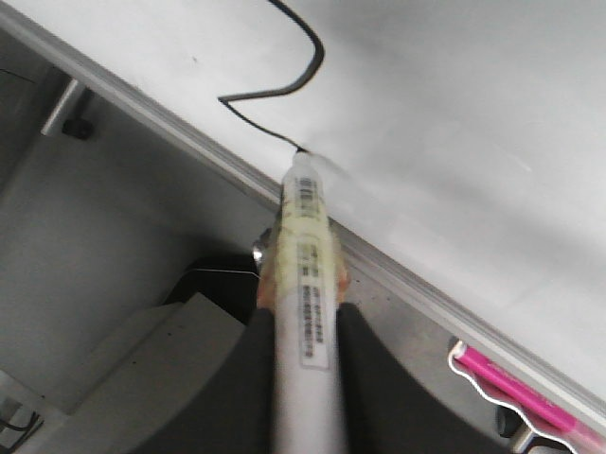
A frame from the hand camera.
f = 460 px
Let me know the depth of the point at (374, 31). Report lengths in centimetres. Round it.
That's 12 centimetres.

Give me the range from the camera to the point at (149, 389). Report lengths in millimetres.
661 millimetres, roughly.

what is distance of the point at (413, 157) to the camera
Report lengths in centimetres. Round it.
Depth: 15 centimetres.

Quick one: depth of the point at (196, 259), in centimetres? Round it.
About 111 centimetres from the camera.

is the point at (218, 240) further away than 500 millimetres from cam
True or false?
true

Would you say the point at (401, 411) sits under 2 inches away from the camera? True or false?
false

